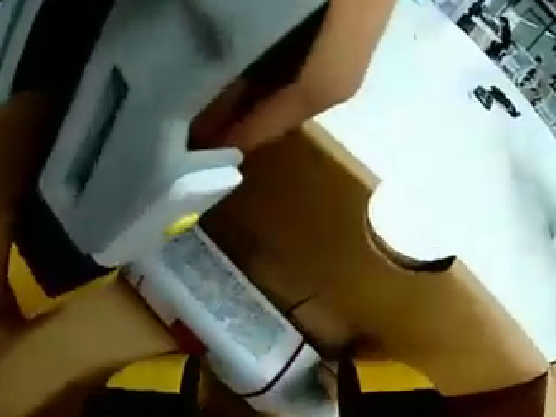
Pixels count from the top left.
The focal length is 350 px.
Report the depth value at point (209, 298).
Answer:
~11.3 cm
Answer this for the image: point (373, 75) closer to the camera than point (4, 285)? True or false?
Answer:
false
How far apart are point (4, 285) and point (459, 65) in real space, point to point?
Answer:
~80.9 cm
